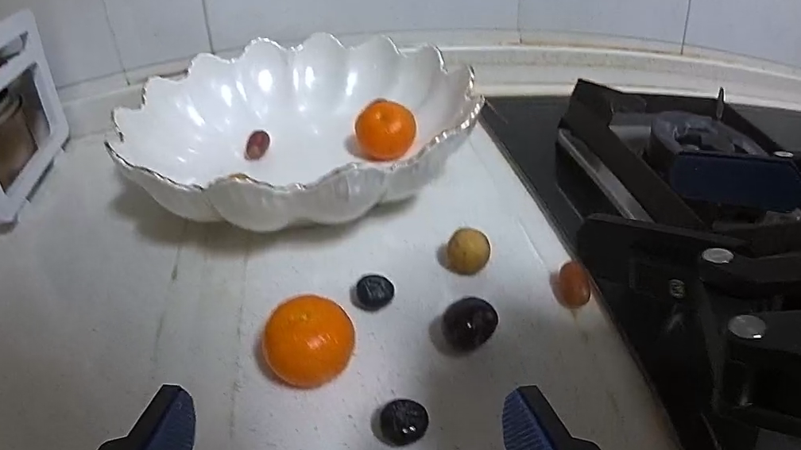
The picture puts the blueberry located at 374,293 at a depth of 27 cm.
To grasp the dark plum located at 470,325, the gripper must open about 3 cm.
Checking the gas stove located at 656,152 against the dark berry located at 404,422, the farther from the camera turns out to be the gas stove.
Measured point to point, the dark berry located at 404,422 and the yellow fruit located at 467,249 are 12 cm apart.
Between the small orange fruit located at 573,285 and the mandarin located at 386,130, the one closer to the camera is the small orange fruit.
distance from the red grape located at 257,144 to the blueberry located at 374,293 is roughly 19 cm
